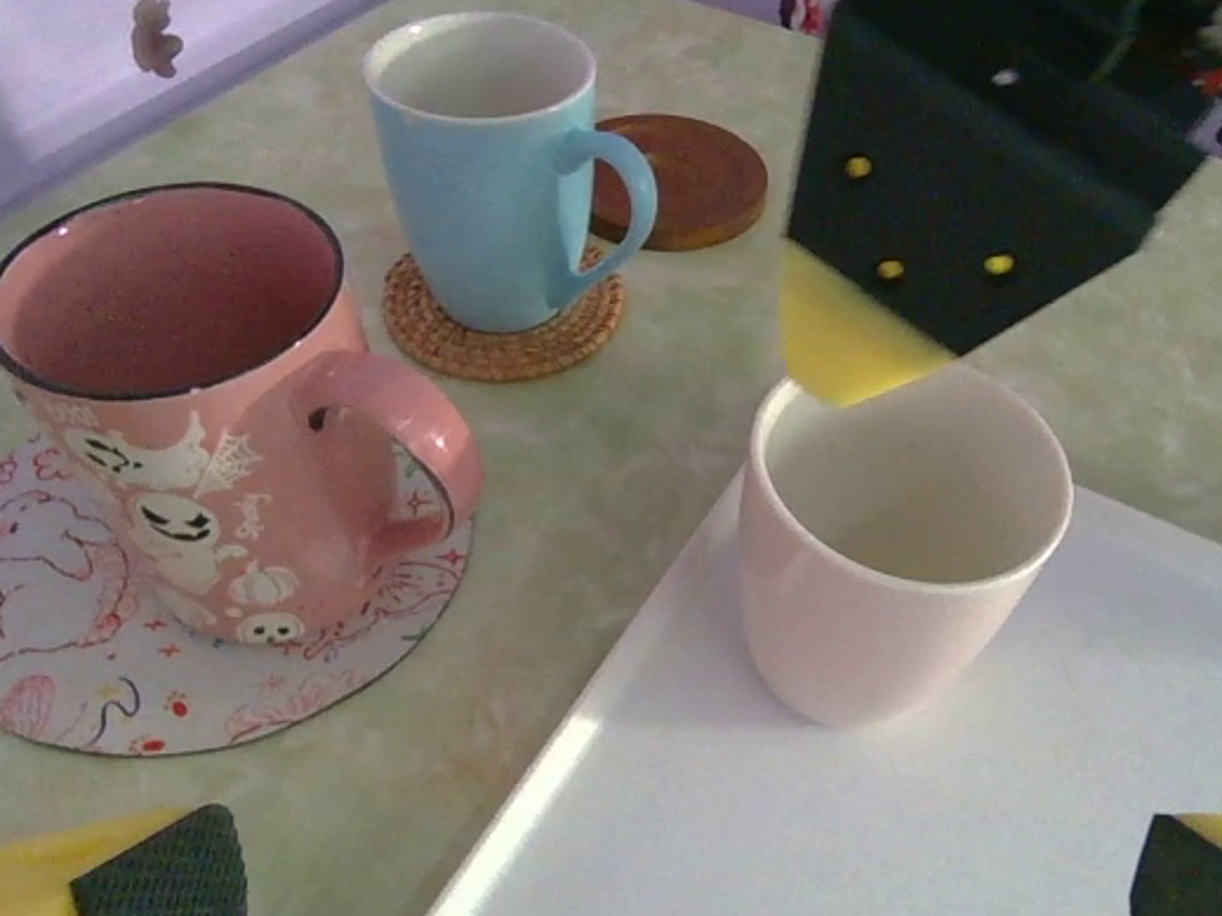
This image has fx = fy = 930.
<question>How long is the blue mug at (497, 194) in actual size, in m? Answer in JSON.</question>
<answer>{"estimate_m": 0.118}</answer>
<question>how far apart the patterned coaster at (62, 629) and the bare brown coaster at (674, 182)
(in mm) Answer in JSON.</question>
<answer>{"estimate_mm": 336}</answer>
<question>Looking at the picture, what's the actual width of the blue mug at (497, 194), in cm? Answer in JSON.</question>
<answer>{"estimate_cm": 8.4}</answer>
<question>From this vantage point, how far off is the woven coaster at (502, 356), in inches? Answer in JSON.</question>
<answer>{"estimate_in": 15.4}</answer>
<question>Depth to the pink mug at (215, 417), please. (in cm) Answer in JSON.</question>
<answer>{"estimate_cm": 22.0}</answer>
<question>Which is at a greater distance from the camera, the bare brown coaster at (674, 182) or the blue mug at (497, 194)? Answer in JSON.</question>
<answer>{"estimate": "bare brown coaster"}</answer>
